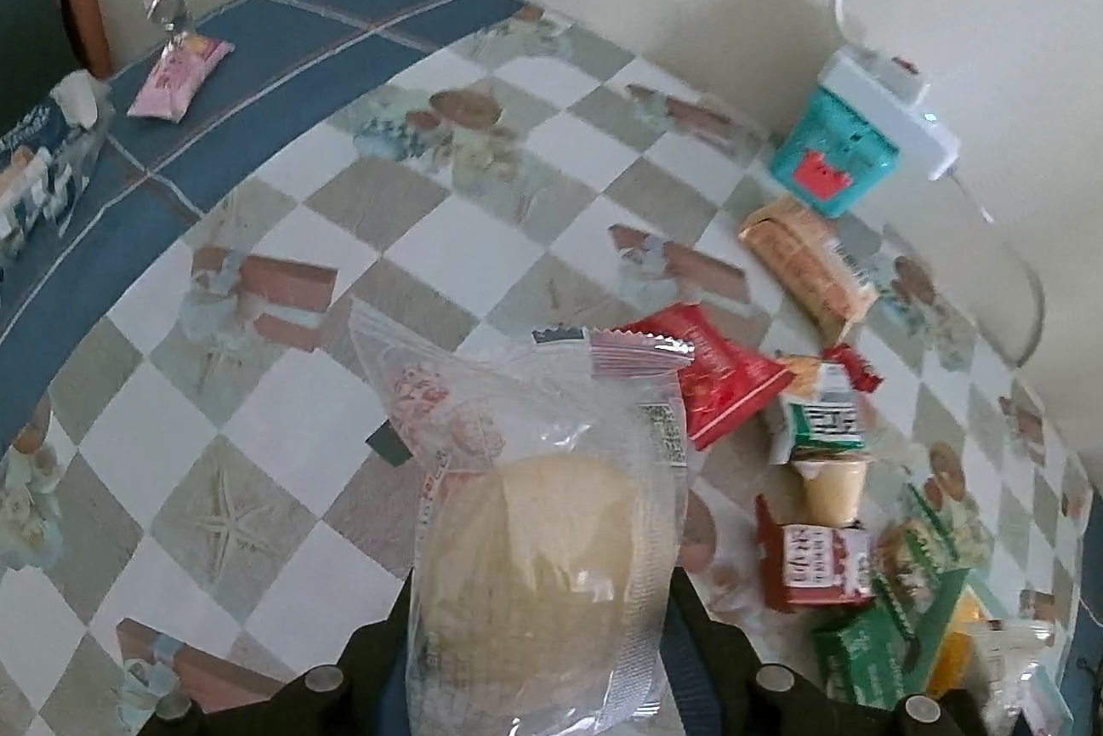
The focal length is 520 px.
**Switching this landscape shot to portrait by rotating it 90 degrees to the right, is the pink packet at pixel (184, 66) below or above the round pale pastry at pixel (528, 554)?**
above

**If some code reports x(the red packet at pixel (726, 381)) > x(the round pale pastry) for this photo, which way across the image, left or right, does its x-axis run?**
right

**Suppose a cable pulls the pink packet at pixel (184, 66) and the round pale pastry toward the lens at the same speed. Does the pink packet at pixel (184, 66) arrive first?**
no

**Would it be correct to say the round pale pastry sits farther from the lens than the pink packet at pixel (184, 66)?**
no

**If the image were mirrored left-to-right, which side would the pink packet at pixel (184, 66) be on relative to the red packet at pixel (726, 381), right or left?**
right

